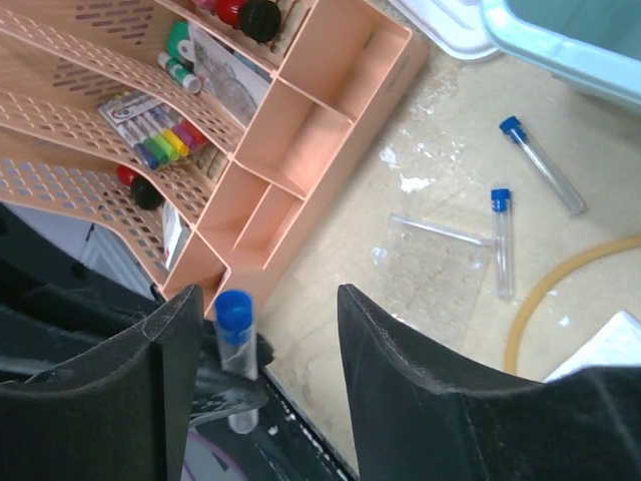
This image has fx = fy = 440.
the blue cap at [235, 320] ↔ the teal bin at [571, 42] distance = 19 cm
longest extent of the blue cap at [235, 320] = 2 cm
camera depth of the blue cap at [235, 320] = 15 cm
